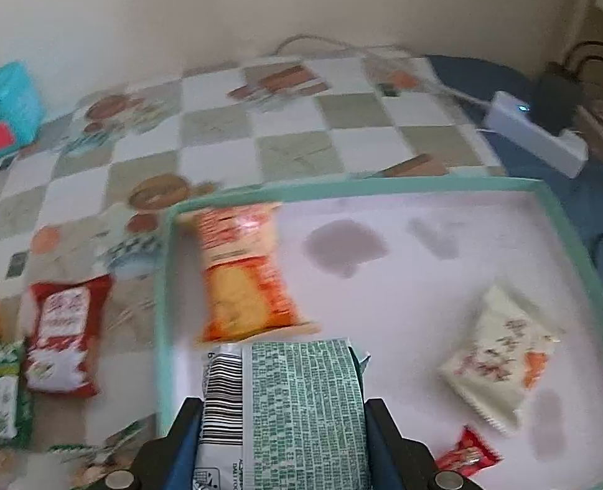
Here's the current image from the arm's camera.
* **the red milk-biscuit packet @ (64, 334) depth (from camera):** 19 cm.
* **closer: the green-and-white printed snack packet @ (303, 409) or the orange chip bag @ (244, 272):** The green-and-white printed snack packet.
* **the cream wrapped packet @ (500, 359) z-depth:** 19 cm.
